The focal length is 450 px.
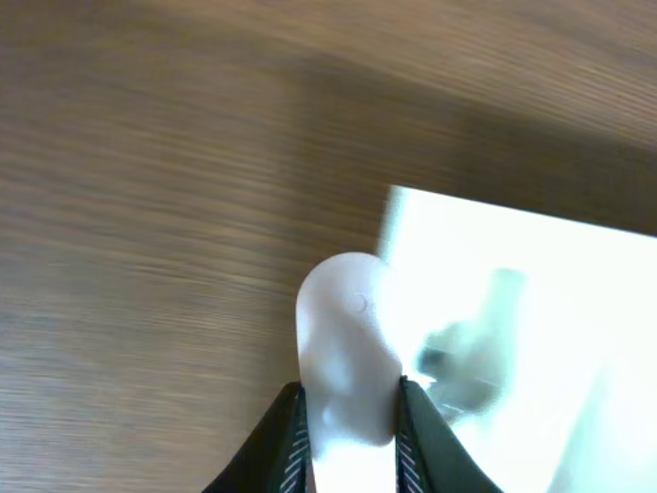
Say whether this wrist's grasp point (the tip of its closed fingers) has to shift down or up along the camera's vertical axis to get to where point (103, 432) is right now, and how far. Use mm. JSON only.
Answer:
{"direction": "down", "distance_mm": 51}

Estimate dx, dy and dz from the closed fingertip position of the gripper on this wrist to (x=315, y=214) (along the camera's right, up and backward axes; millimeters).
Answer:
(-10, 48, -104)

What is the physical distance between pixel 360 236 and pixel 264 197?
1.83 inches

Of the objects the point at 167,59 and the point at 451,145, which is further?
the point at 451,145

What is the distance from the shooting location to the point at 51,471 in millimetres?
210

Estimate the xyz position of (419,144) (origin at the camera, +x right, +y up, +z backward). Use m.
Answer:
(0.041, 0.046, -0.199)

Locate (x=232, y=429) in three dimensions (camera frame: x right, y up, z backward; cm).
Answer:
(-4.7, -9.0, -22.1)

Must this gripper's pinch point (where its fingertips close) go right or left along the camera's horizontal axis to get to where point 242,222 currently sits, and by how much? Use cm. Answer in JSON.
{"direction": "left", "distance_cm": 4.2}

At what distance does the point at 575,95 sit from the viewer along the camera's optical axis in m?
0.205

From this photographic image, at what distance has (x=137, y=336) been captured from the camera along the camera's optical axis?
200 millimetres

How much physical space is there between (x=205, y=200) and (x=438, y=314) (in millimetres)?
116

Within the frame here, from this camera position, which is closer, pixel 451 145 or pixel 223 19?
pixel 223 19

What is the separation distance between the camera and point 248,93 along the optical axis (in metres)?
0.185

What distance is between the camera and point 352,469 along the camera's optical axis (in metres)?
0.101

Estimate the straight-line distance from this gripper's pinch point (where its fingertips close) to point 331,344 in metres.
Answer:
0.013

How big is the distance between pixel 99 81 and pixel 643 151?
0.254 meters

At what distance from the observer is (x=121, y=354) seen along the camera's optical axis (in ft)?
0.660

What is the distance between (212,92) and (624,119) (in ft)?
0.647

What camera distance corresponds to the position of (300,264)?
0.670 ft

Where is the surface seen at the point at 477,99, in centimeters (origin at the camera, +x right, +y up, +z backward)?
(6.8, 6.7, -19.8)

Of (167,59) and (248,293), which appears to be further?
(248,293)

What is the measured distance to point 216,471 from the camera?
22.7 centimetres

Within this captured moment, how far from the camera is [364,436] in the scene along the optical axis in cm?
10.0

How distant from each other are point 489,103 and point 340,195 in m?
0.081

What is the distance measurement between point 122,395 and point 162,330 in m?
0.036
